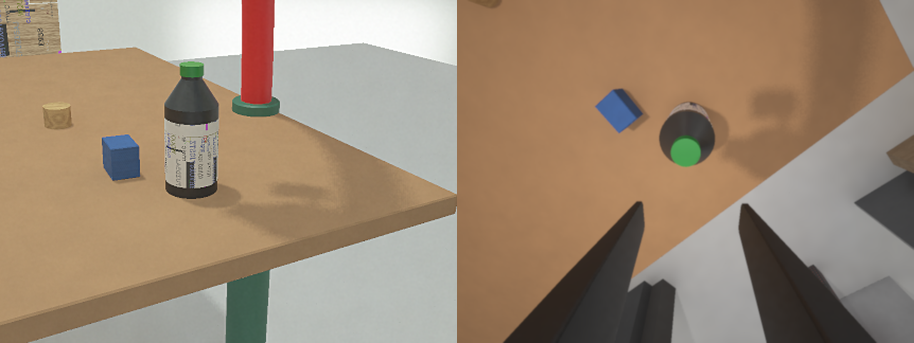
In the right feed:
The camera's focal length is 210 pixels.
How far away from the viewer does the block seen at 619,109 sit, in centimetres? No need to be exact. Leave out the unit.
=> 31
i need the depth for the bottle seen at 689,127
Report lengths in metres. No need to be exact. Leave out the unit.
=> 0.23
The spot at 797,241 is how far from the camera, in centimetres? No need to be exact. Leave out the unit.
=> 157
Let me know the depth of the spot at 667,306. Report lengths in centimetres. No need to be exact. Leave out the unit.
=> 161
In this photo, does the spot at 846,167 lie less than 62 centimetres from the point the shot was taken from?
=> nope
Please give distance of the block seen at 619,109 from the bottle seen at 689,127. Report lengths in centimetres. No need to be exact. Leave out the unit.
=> 14
